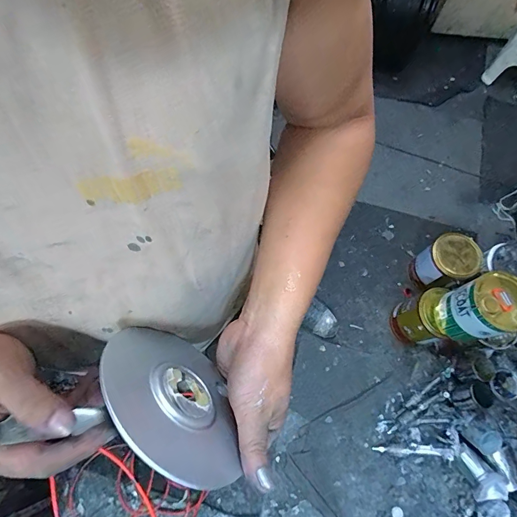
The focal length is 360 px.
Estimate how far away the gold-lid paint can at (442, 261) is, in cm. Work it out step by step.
Edge pixels: (410, 264), (483, 264)
True size ≈ 26.5 cm
Size in pixels = 483 - 410 = 73 px
Depth = focal length · true size / size in pixels = 360 · 26.5 / 73 = 130.7 cm
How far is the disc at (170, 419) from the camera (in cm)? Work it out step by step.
Edge pixels: (170, 333), (170, 480)
True size ≈ 11.4 cm
Size in pixels = 480 - 333 = 147 px
Depth = focal length · true size / size in pixels = 360 · 11.4 / 147 = 27.9 cm
